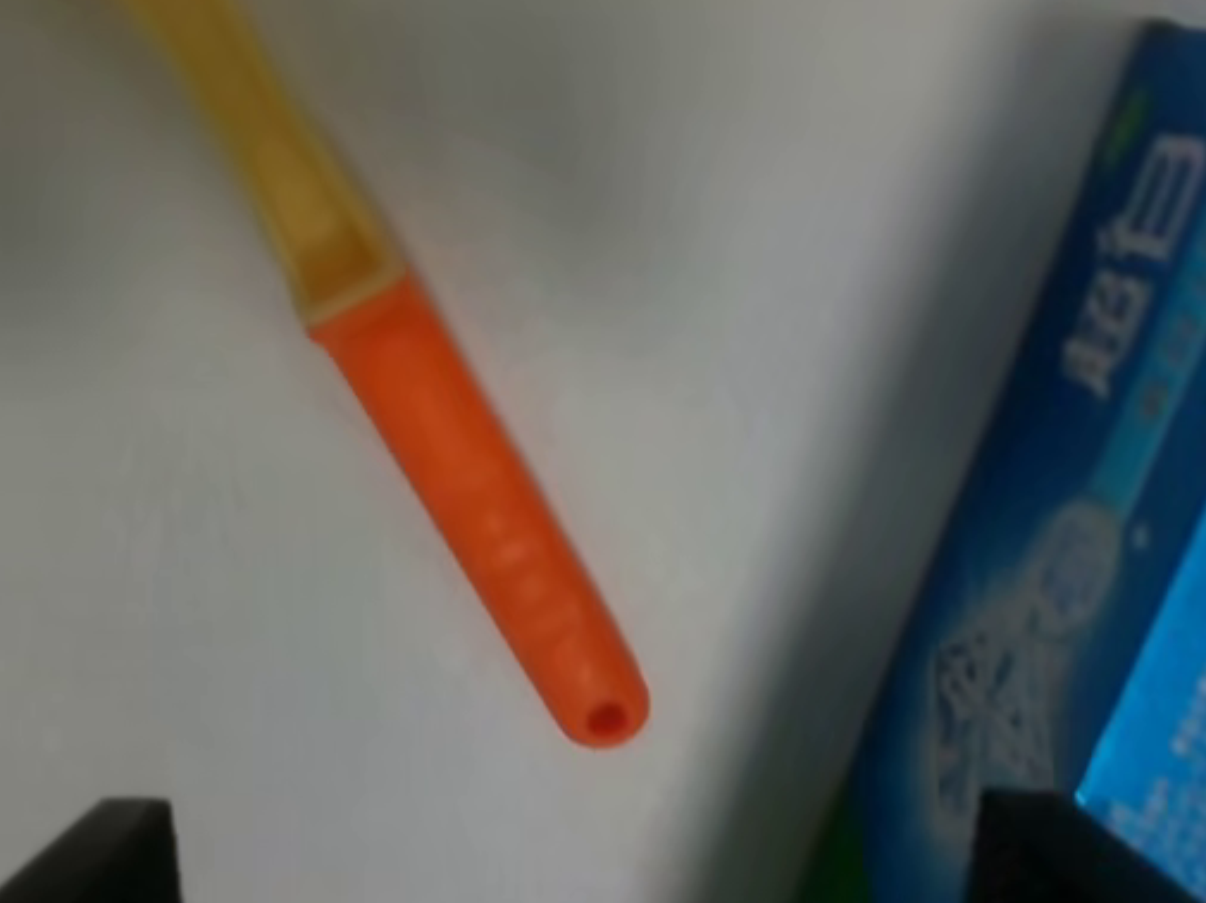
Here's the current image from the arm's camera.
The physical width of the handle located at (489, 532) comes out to 14 mm.
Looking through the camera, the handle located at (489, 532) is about 193 mm away.
